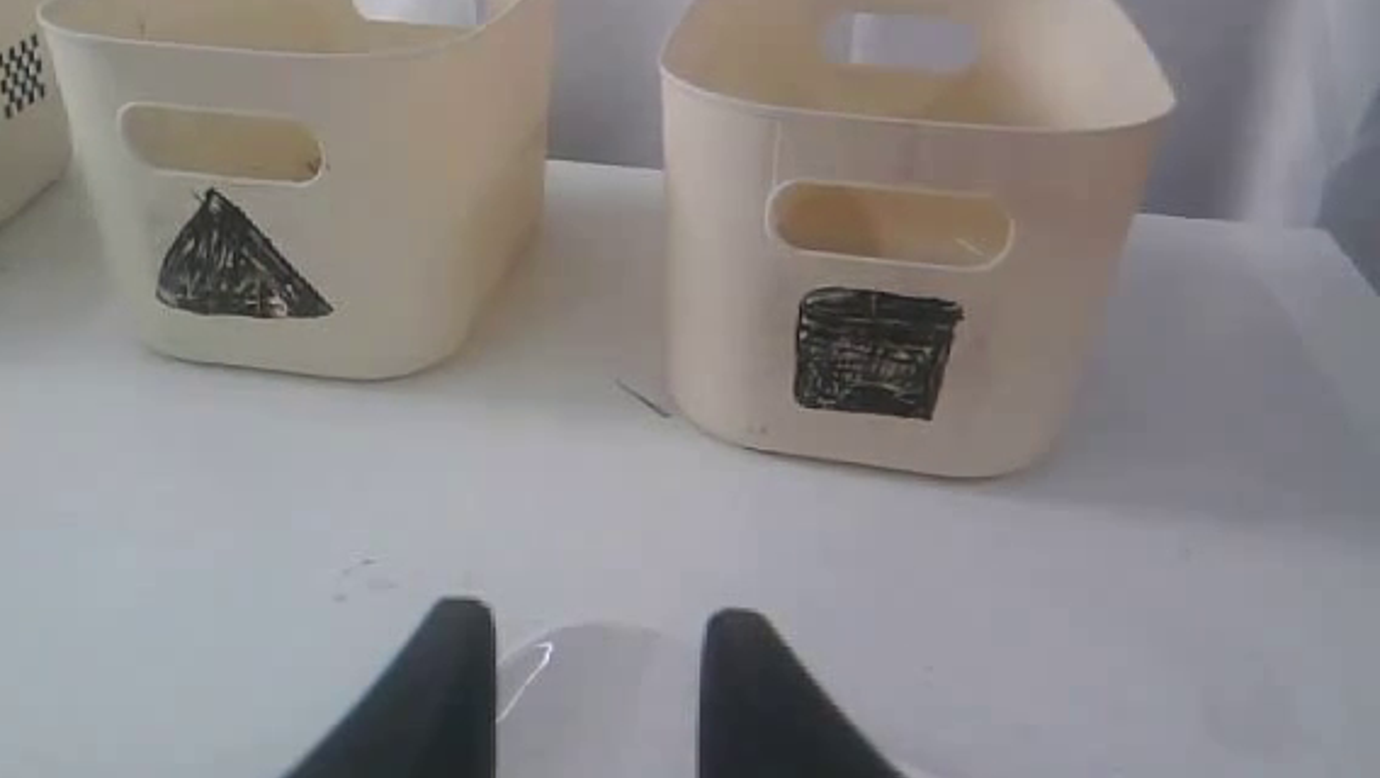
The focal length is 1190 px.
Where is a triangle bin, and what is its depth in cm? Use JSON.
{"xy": [409, 195], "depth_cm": 47.3}
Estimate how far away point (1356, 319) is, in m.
0.585
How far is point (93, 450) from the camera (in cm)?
48.0
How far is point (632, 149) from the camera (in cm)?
83.4
